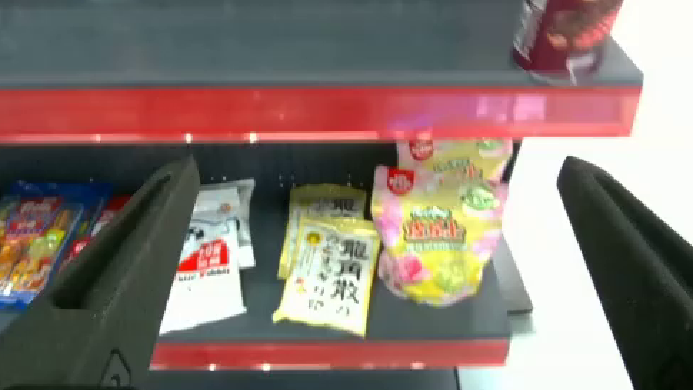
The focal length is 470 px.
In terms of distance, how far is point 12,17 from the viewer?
43.8 cm

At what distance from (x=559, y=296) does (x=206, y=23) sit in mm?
1202

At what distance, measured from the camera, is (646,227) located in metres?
0.099

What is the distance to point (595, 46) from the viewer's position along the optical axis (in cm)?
32.7

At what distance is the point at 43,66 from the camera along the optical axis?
14.24 inches

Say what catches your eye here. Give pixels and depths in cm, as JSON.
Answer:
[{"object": "maroon can", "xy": [576, 3], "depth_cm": 30.4}]

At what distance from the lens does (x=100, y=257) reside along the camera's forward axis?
0.293 ft

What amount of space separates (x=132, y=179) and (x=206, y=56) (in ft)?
1.782

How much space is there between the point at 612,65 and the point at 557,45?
0.206ft

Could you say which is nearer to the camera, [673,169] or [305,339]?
[305,339]

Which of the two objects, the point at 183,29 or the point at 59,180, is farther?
the point at 59,180

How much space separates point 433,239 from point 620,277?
53.5 cm

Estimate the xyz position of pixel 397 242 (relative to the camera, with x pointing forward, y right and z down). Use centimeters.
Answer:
(64.0, 7.1, 6.4)

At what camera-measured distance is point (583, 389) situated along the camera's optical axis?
3.722ft

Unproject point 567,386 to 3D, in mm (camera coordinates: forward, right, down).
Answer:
(1139, 529, 456)

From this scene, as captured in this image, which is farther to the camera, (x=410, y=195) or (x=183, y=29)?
(x=410, y=195)

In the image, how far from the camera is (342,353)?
26.36 inches

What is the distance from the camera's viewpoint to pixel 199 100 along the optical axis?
34.2 centimetres
